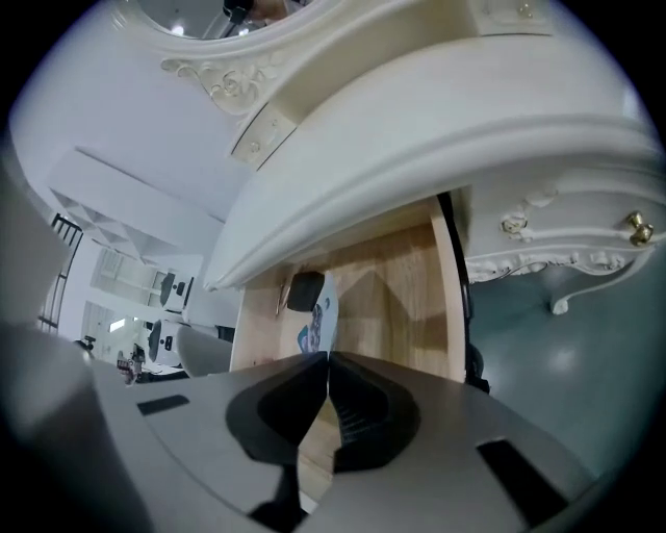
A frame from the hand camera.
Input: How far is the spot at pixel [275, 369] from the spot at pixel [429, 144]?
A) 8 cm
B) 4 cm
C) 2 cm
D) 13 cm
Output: D
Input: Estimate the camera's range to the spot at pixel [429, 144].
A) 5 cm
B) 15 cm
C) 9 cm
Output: A
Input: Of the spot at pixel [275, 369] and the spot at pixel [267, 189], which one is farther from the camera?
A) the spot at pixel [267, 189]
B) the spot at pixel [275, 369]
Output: A
